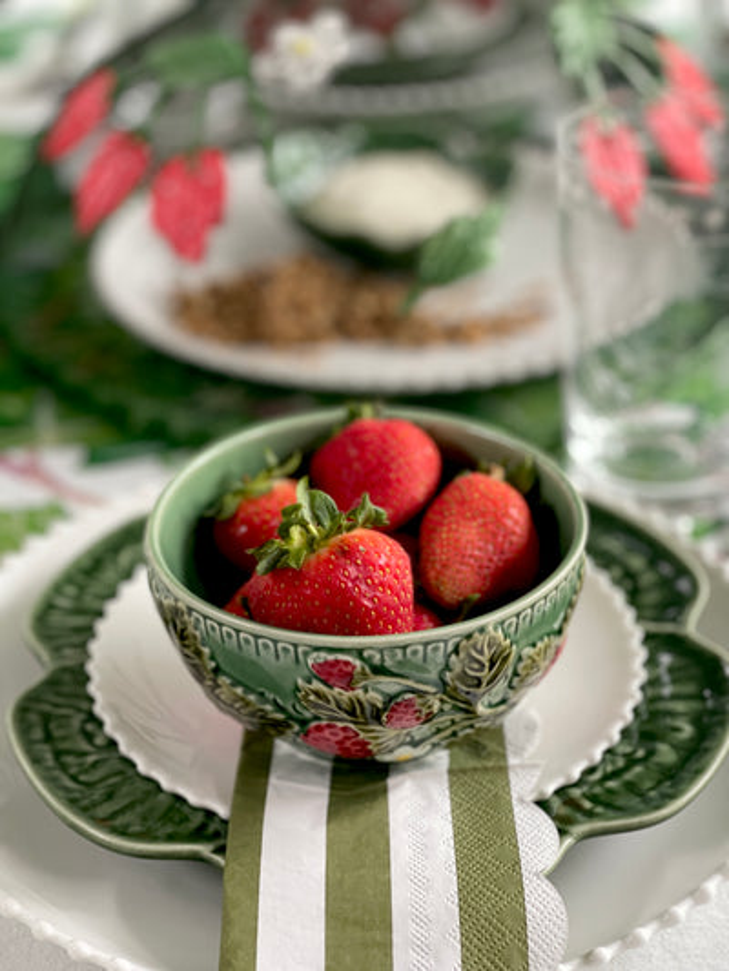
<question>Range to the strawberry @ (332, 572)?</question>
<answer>58.4cm</answer>
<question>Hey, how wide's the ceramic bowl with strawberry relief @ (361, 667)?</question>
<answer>12.0cm</answer>
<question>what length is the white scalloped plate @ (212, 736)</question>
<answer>17.1cm</answer>
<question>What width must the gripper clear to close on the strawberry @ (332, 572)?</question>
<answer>4.6cm</answer>
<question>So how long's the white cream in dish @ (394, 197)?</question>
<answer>9.3cm</answer>
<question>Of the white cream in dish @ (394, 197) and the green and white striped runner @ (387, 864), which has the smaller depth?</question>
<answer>the green and white striped runner</answer>
